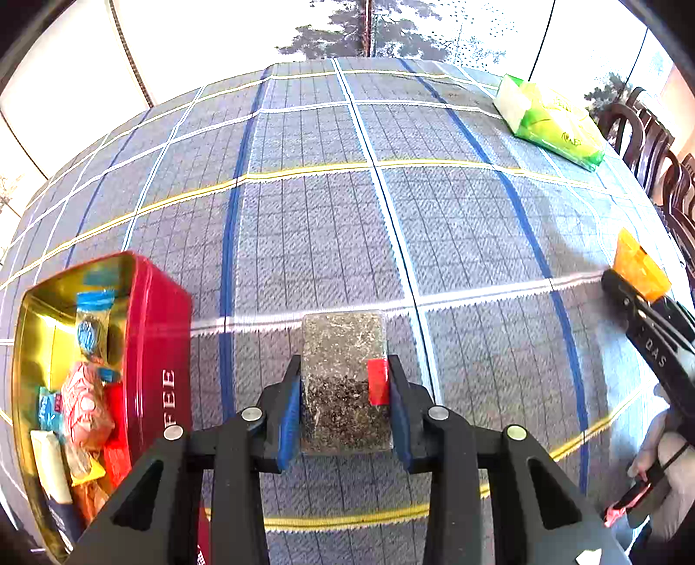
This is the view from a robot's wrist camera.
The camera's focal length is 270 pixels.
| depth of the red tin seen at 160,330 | 10.5 cm |
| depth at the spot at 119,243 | 16.3 cm |
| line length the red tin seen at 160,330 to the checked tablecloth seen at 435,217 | 17.1 cm |
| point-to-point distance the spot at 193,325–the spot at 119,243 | 12.2 cm |
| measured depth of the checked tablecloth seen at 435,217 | 16.2 cm |
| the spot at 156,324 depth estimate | 10.2 cm |
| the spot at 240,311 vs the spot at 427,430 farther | the spot at 240,311 |
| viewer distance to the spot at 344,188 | 17.1 cm |
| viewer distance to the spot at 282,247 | 15.4 cm |
